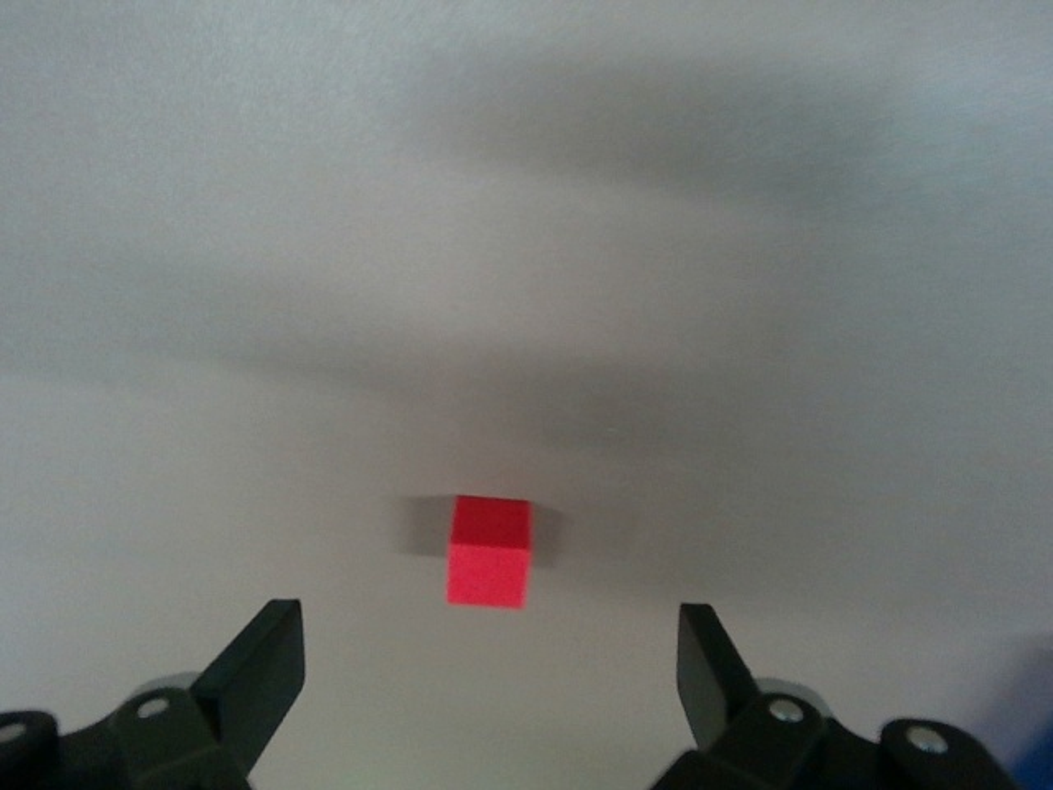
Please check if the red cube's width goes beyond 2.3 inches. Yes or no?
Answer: No.
